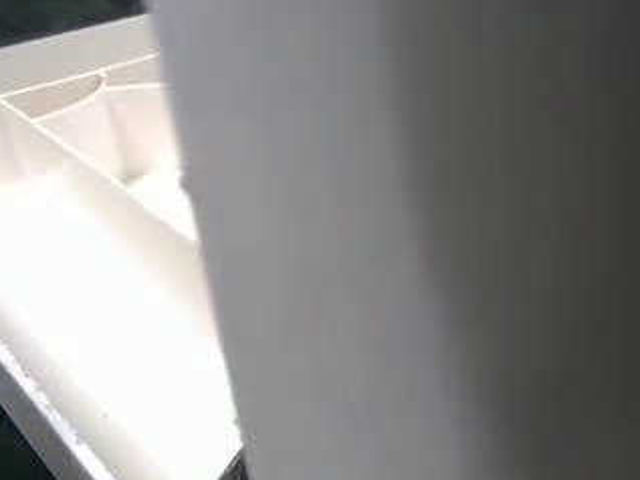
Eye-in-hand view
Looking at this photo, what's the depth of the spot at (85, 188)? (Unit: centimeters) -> 31.2 centimeters or so.
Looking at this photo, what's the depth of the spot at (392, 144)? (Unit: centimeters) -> 4.8 centimeters or so.
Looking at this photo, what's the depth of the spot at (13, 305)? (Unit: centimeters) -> 26.3 centimeters or so.
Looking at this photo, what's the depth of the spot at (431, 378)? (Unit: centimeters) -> 5.2 centimeters or so.
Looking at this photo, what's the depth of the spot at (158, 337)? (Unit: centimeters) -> 24.5 centimeters or so.
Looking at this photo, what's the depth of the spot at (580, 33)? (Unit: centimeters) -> 4.3 centimeters or so.
